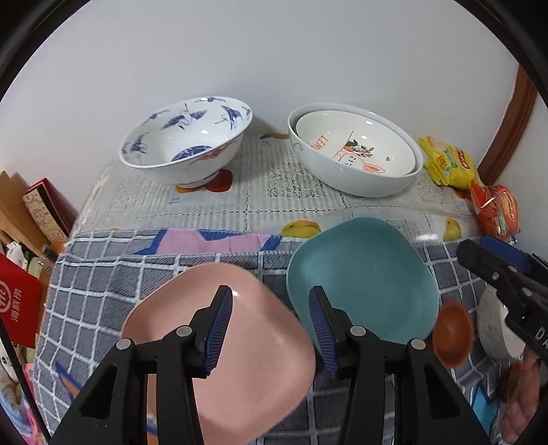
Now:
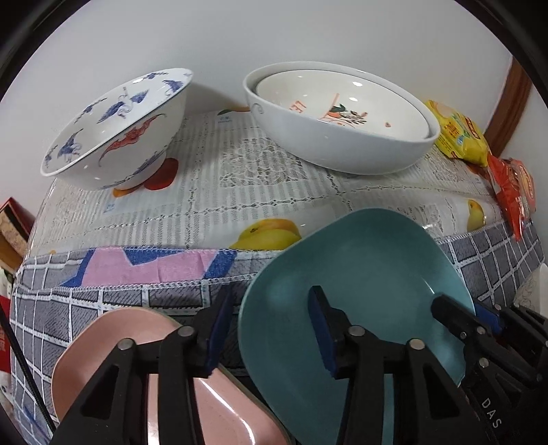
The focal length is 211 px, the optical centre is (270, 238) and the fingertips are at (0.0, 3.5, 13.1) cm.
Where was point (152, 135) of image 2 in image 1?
[225, 154]
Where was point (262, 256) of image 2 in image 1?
[297, 240]
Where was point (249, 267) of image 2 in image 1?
[289, 246]
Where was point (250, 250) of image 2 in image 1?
[291, 236]
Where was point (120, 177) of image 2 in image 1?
[194, 179]
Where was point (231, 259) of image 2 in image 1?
[278, 241]
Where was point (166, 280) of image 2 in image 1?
[234, 251]
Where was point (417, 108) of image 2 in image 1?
[411, 147]
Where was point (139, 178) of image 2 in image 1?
[203, 181]
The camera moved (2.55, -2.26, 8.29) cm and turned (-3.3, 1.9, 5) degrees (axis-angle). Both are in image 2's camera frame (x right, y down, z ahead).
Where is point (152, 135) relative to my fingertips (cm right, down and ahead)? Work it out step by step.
In image 1: (225, 154)
Lens distortion: too large to triangulate
Estimated depth ≈ 13.1 cm
Right of the camera ≈ -9.2 cm
Down from the camera ≈ -8.0 cm
Offset = (right, down, depth) - fingertips = (-9.2, -8.0, 13.1) - (0.0, 3.5, 13.1) = (-9.2, -11.5, 0.0) cm
Between the fingers? no
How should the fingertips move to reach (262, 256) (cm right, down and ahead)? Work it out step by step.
In image 1: (297, 240)
Lens distortion: small
Without the rotation = (297, 240) rotated by (3.3, -1.9, -5) degrees = (289, 226)
Disparity in y = 226 - 256 = -30 px
Pixels from centre = 226 - 238 = -12 px
Depth = (focal length * move down - pixels from centre * move ahead) / disparity = (211 * (-2.26) - (-12) * 8.29) / (-30) = (-476.86 - (-99.48)) / (-30) = -377.38 / (-30) = 12.6 cm
Right of the camera = (x - centre x) * depth / focal length = (262 - 270) * 12.6 / 211 = -0.5 cm
Down from the camera = (y - centre y) * depth / focal length = (256 - 238) * 12.6 / 211 = 1.1 cm
Offset = (right, down, depth) - fingertips = (-0.5, 1.1, 12.6) - (0.0, 3.5, 13.1) = (-0.5, -2.4, -0.5) cm
Between the fingers? no
